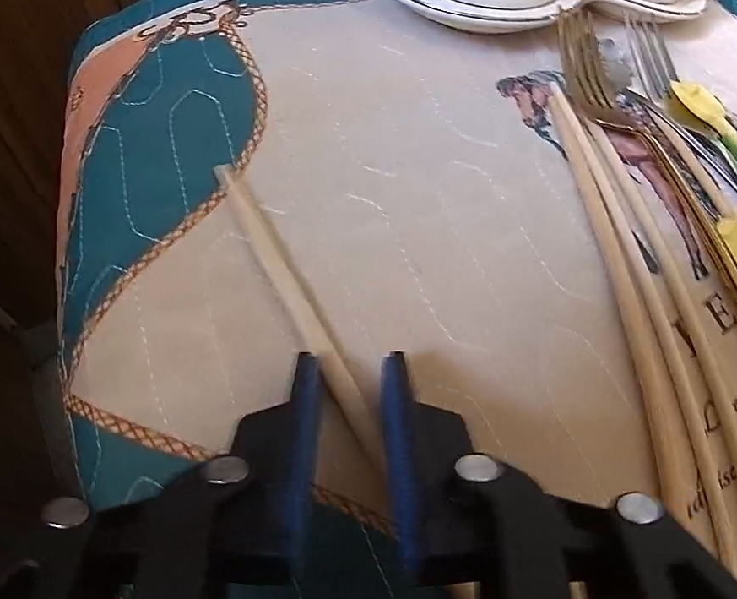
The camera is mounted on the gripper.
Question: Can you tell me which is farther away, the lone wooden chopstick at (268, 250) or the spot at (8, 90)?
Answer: spot at (8, 90)

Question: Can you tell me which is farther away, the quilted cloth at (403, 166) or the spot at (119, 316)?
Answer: quilted cloth at (403, 166)

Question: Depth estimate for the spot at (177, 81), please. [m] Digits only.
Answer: 0.18

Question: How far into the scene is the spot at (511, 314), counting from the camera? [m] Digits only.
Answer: 0.14

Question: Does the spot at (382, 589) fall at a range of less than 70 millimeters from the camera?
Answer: No

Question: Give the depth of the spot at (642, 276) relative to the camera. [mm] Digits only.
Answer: 144

